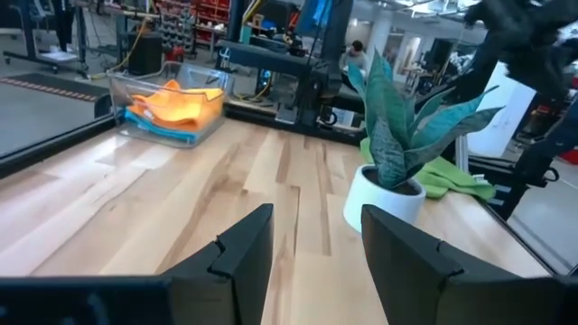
i need the depth for the surface at (269, 214) Answer: about 3.8 inches
Where along the depth axis is the surface at (421, 65), counting from the camera? Answer: about 114.2 inches
Find the distance between the surface at (219, 261) and the camera. Answer: about 2.5 inches
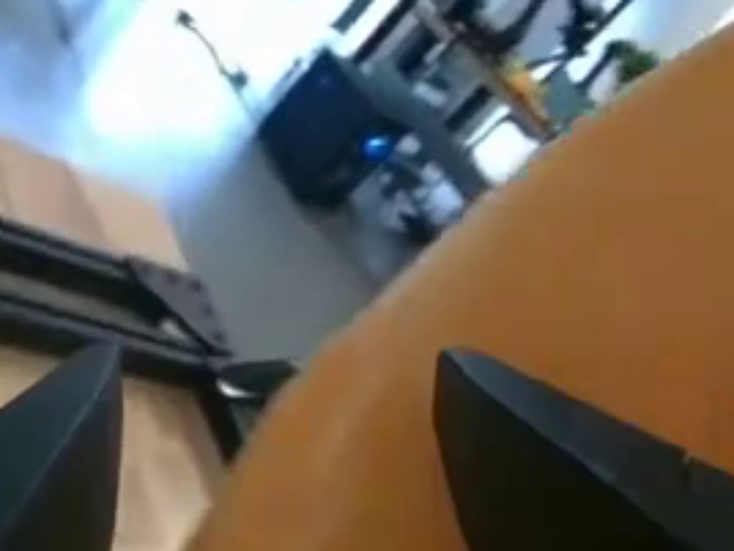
i need the depth for the surface at (297, 105) Answer: about 144.9 inches
Where along the depth axis is the surface at (655, 387), counting from the camera? Answer: about 4.7 inches
Find the distance between the surface at (456, 86) and the camera. Answer: about 146.3 inches
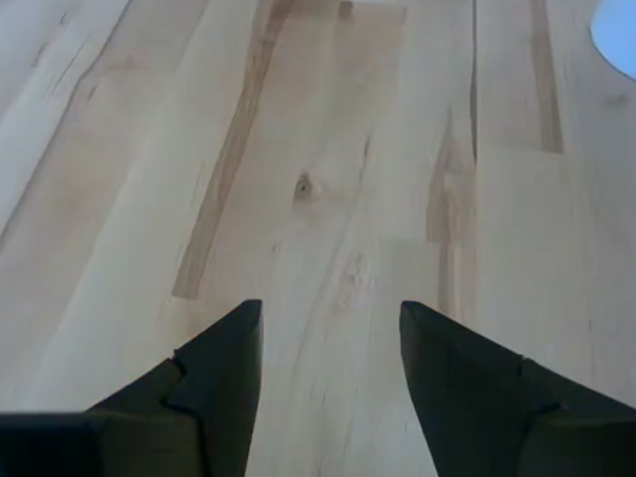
i need the depth for the surface at (65, 346) Answer: about 7.4 inches
Where along the depth axis is the surface at (426, 466), counting from the camera? Answer: about 6.6 inches
Find the distance between the surface at (337, 321) and the camera. Answer: about 7.7 inches
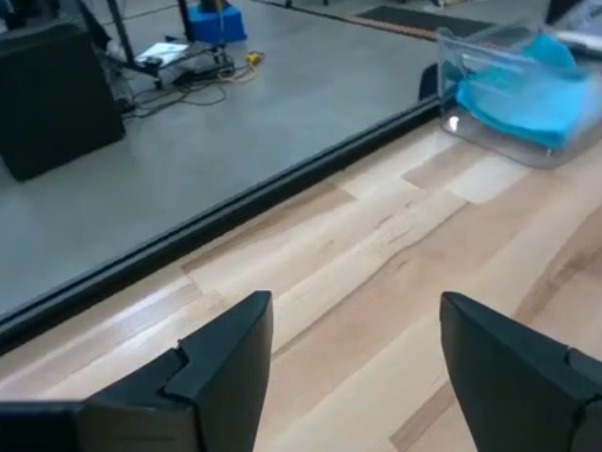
i need the depth for the surface at (98, 185) Answer: about 85.7 inches
Where along the depth axis is the surface at (431, 28), counting from the camera? Answer: about 137.3 inches
Find the distance between the surface at (452, 326) and the camera. Answer: about 3.8 inches
